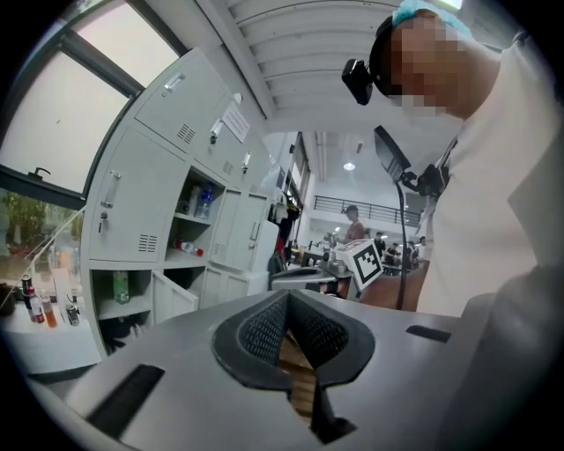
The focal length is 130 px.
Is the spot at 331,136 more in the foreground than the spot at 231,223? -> No.
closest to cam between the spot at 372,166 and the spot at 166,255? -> The spot at 166,255.
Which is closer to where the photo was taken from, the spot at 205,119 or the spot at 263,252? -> The spot at 205,119.
